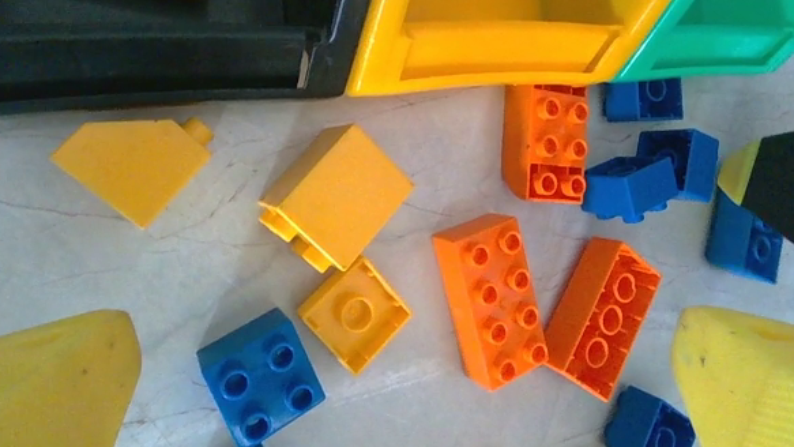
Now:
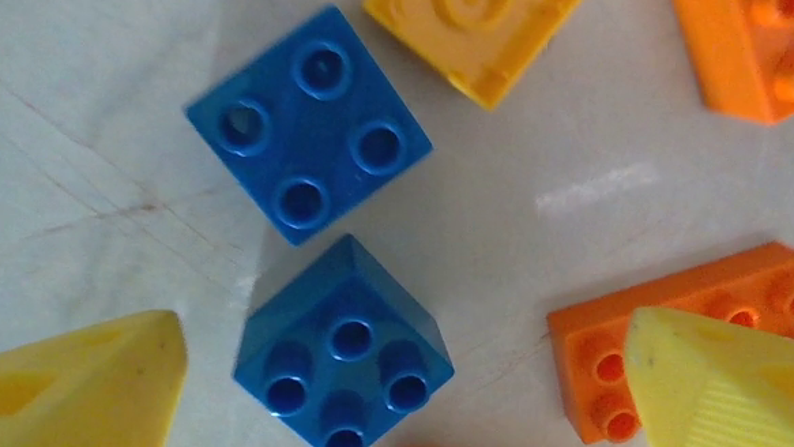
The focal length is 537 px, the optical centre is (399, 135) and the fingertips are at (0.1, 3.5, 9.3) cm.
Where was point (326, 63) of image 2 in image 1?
[284, 354]
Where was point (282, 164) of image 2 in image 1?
[249, 406]
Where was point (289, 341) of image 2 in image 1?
out of view
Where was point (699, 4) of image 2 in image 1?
[461, 323]
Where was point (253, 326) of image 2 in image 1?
out of view
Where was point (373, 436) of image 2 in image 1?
out of view
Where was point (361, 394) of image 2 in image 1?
out of view
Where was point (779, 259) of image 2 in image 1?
out of view
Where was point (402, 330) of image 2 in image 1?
out of view
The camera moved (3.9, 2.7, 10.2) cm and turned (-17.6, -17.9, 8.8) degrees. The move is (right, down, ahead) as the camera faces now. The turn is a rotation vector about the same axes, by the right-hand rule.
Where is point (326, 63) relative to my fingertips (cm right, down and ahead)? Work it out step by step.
Same point in image 1: (284, 354)
Lens distortion: small
With the camera's turn undone = (284, 354) rotated by (17.6, 17.9, -8.8) degrees = (476, 178)
Shift in x = 476 - 326 = 150 px
Pixels from centre = 476 - 399 = 77 px
Depth = (focal length · move right - pixels from centre · move ahead) / shift = (537 · 3.9 - 77 · 10.2) / 150 = (2094.3 - 785.4) / 150 = 1308.9 / 150 = 8.7 cm
Right of the camera = (x - centre x) · depth / focal length = (326 - 399) · 8.7 / 537 = -1.2 cm
Down from the camera = (y - centre y) · depth / focal length = (63 - 135) · 8.7 / 537 = -1.2 cm
Offset = (right, down, depth) - fingertips = (-1.2, -1.2, 8.7) - (0.1, 3.5, 9.3) = (-1.3, -4.7, -0.6) cm
If I closed now, would that point be between the fingertips? no
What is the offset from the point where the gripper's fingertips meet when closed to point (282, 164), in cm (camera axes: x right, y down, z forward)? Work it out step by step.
Same point in image 1: (249, 406)
Lens distortion: small
With the camera's turn undone = (249, 406) rotated by (17.6, 17.9, -8.8) degrees = (453, 222)
Shift in x = 453 - 282 = 171 px
Pixels from centre = 453 - 399 = 54 px
Depth = (focal length · move right - pixels from centre · move ahead) / shift = (537 · 3.9 - 54 · 10.2) / 171 = (2094.3 - 550.8) / 171 = 1543.5 / 171 = 9.0 cm
Right of the camera = (x - centre x) · depth / focal length = (282 - 399) · 9.0 / 537 = -2.0 cm
Down from the camera = (y - centre y) · depth / focal length = (164 - 135) · 9.0 / 537 = 0.5 cm
Offset = (right, down, depth) - fingertips = (-2.0, 0.5, 9.0) - (0.1, 3.5, 9.3) = (-2.1, -3.0, -0.3) cm
If I closed now, would that point be between the fingertips? no
